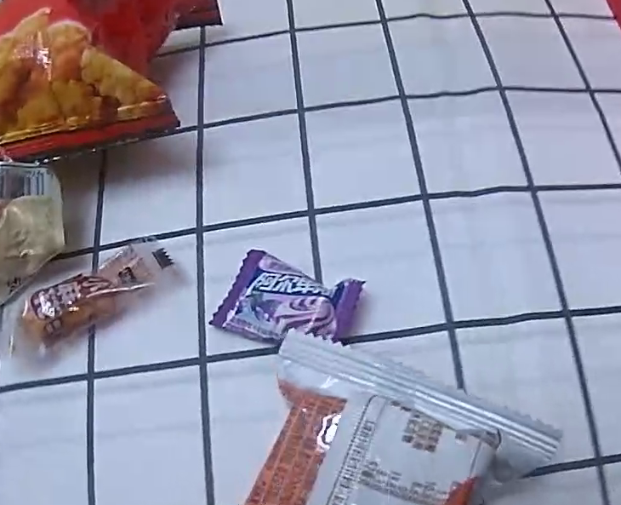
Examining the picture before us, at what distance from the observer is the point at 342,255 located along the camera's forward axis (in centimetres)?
20.5

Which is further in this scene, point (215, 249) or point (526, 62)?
point (526, 62)

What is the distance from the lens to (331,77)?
0.245 m

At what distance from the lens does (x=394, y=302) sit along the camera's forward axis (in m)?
0.195

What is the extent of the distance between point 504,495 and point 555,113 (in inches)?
5.68

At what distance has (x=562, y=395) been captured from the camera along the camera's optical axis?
0.574 ft

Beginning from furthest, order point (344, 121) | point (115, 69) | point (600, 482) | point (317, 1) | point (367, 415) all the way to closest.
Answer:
1. point (317, 1)
2. point (344, 121)
3. point (115, 69)
4. point (600, 482)
5. point (367, 415)

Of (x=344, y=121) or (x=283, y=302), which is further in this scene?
(x=344, y=121)

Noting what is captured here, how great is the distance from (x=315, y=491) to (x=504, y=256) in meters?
0.107

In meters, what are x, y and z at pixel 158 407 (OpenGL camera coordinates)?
(-0.047, -0.046, -0.186)

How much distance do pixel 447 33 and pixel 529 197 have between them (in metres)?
0.087

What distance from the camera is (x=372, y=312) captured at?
0.194 meters

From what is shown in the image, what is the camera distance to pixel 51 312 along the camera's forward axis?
0.191 meters

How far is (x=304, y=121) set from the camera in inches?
9.22

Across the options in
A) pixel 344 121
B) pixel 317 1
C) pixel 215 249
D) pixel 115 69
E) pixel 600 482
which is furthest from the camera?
pixel 317 1

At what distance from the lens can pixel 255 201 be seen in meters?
0.219

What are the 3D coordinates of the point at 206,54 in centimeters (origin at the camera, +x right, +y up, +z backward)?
(-4.4, 8.5, -25.9)

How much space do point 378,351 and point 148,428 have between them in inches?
2.91

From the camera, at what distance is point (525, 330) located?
0.610 ft

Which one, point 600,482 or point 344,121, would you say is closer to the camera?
point 600,482

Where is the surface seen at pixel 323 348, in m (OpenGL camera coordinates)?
(0.003, -0.023, -0.151)

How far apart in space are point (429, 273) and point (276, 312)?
0.050m

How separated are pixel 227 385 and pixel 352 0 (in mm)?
179
